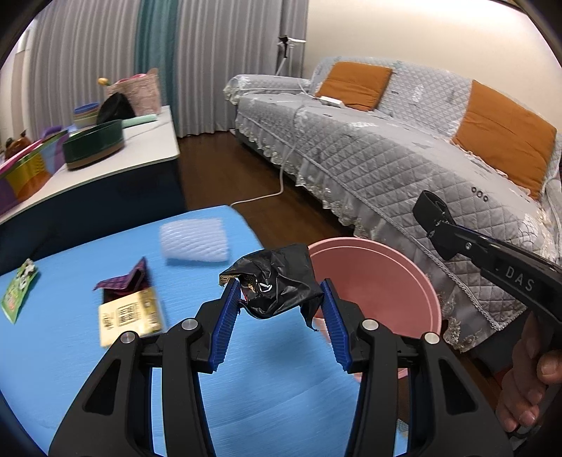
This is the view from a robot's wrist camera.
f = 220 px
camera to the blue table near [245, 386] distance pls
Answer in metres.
It's 0.149m away.
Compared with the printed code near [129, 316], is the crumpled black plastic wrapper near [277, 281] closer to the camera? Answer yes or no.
Yes.
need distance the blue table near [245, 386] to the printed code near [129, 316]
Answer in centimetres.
They're about 12.5cm apart.
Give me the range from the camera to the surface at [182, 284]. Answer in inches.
Close to 9.0in.
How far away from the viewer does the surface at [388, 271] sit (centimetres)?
36.3cm from the camera.
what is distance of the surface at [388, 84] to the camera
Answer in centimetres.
Close to 102.7cm.
